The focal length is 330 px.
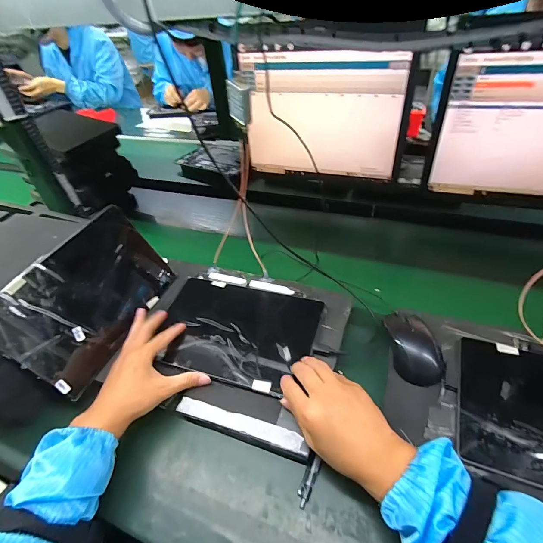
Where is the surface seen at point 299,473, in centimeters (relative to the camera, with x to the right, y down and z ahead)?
(3.4, 24.3, 39.1)

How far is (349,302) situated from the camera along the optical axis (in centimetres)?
53.1

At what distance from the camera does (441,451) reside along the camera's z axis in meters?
0.299

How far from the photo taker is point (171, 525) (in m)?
0.371

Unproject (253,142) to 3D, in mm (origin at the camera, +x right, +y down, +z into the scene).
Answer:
(-42, -306, 780)

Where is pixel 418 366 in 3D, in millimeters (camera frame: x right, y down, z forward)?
(196, 127, 434)

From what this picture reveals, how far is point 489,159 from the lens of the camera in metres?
0.618

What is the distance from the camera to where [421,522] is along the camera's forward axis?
274 mm

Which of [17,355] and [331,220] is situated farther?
[331,220]

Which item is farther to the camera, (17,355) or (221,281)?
(221,281)

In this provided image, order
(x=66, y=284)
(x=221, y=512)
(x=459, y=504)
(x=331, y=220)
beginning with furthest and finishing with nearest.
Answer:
(x=331, y=220)
(x=66, y=284)
(x=221, y=512)
(x=459, y=504)

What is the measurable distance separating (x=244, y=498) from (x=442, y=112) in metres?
0.679

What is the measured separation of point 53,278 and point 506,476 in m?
0.608

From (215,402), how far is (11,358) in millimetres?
263

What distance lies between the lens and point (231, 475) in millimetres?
398

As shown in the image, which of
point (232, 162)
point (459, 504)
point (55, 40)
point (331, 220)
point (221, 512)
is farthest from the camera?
point (55, 40)

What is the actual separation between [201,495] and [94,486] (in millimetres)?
117

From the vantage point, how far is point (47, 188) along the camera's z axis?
1.956 feet

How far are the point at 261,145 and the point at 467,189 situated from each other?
46.1 centimetres

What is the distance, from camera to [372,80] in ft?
1.997

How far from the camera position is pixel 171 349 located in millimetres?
500

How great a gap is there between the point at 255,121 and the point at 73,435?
68.0cm

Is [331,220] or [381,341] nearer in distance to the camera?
[381,341]
